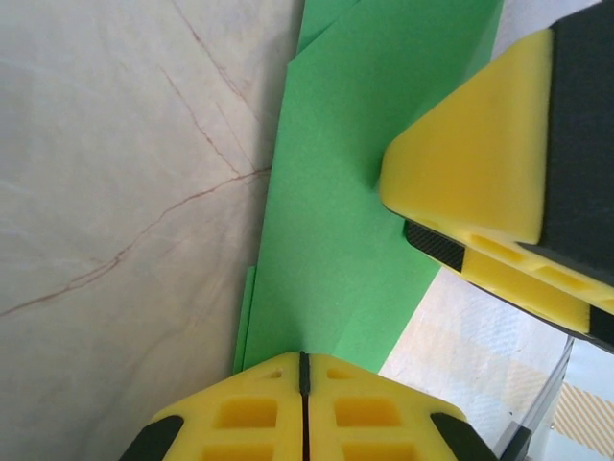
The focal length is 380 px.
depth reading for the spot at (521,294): 11.7 cm.
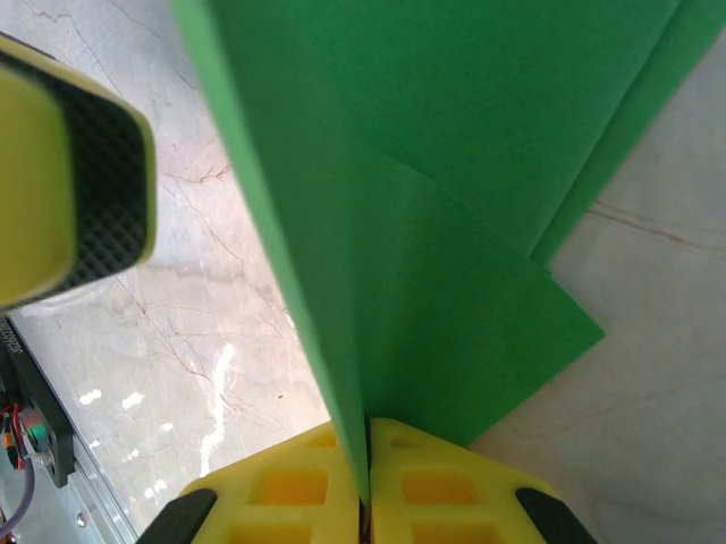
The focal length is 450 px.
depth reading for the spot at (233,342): 12.9 cm.
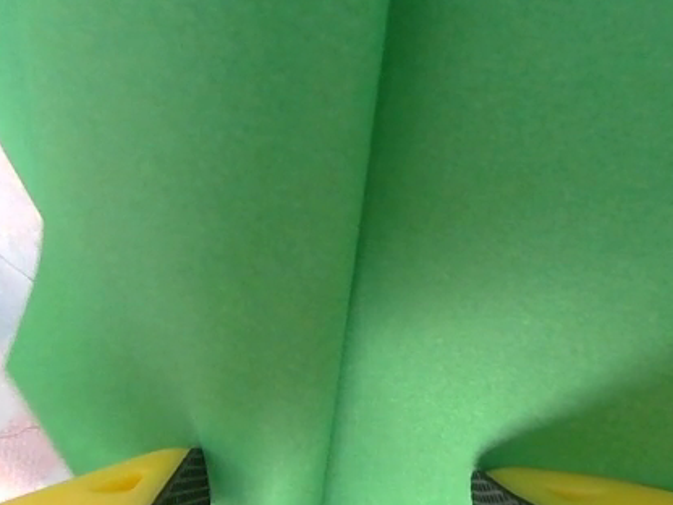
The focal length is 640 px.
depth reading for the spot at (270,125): 6.4 cm.
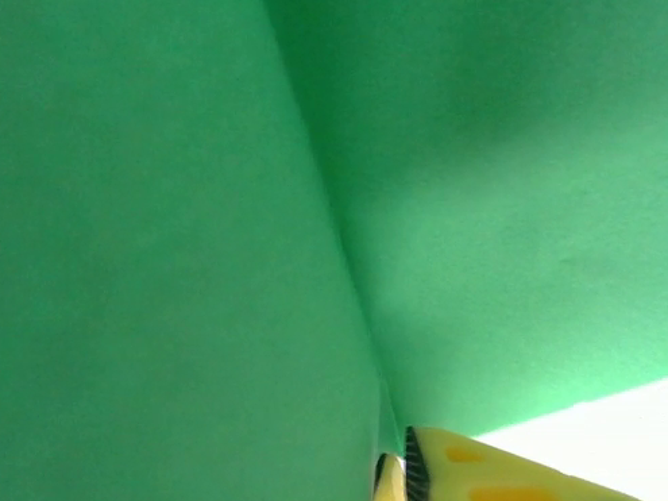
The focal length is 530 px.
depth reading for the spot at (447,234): 11.6 cm.
